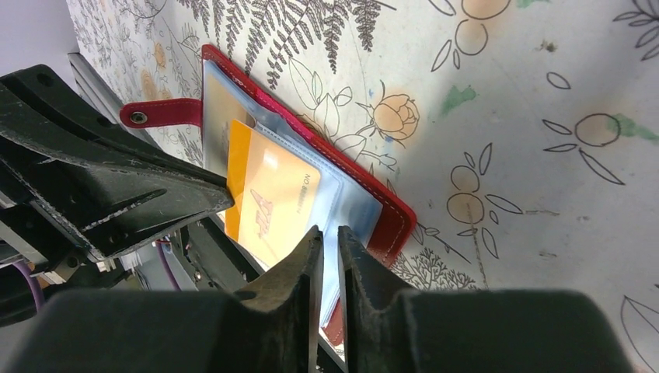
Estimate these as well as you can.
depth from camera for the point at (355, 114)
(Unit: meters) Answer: 0.131
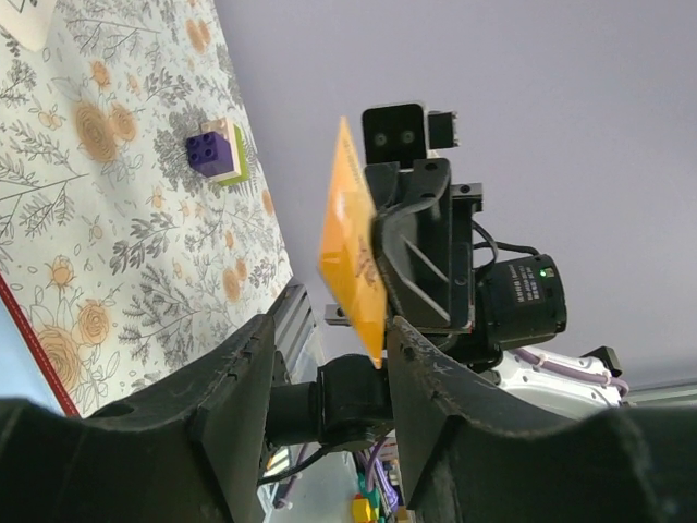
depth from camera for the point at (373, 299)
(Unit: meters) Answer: 0.177
